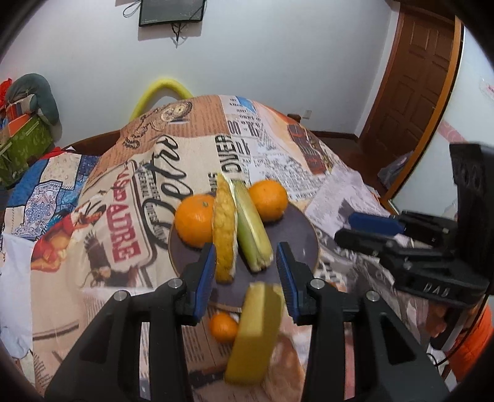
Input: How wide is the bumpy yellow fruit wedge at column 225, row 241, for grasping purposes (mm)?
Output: 23 mm
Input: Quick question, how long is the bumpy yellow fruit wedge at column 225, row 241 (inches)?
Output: 4.3 in
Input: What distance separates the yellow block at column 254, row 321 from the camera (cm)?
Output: 13.5 cm
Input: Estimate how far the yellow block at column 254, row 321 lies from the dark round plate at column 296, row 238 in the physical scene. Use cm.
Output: 14.3 cm
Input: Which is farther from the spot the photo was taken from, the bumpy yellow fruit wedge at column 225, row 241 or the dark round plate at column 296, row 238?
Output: the dark round plate
